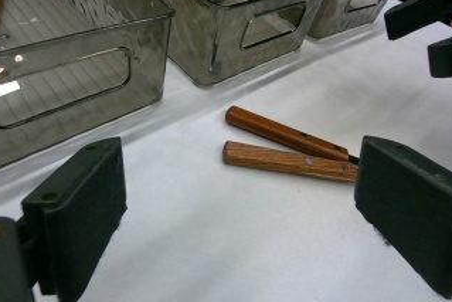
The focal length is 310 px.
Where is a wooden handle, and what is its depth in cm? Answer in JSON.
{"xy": [240, 118], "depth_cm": 23.9}
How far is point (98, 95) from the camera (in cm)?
19.7
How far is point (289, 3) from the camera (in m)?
0.27
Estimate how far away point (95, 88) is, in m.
0.24
